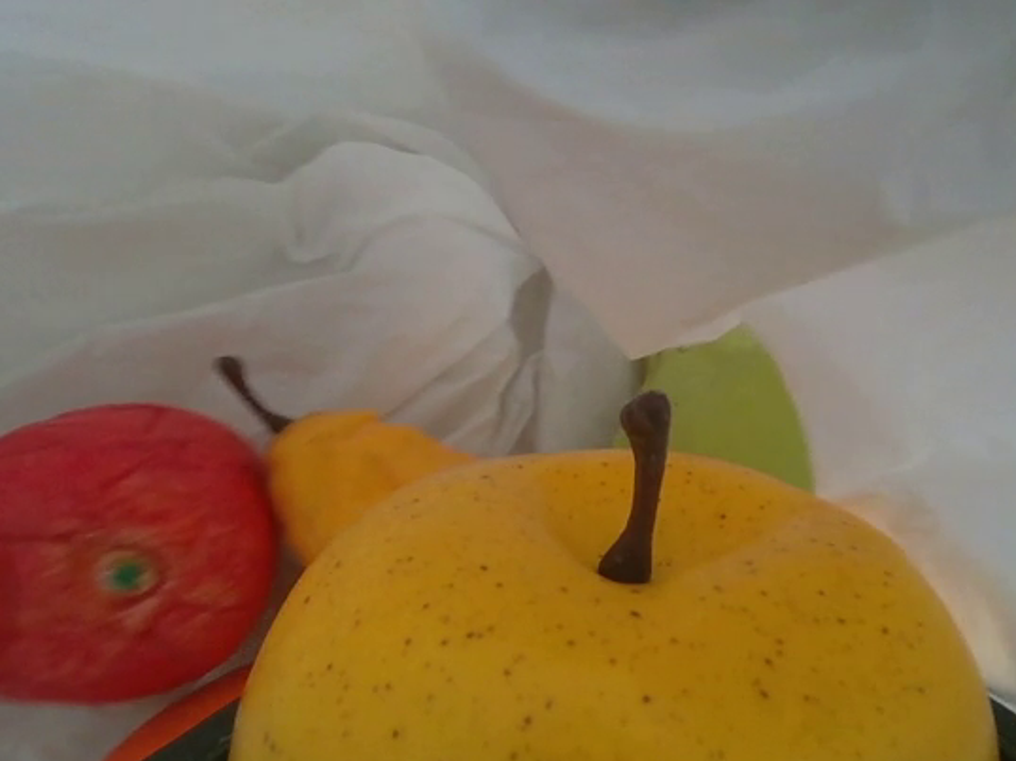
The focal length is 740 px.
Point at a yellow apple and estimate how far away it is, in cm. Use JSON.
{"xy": [605, 701], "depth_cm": 6.5}
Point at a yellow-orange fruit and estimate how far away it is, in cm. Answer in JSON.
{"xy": [350, 474], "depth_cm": 14.7}
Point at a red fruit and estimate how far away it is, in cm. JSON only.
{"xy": [123, 556], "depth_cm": 12.4}
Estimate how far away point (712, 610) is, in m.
0.075
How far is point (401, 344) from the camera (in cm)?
21.0
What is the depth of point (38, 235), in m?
0.187
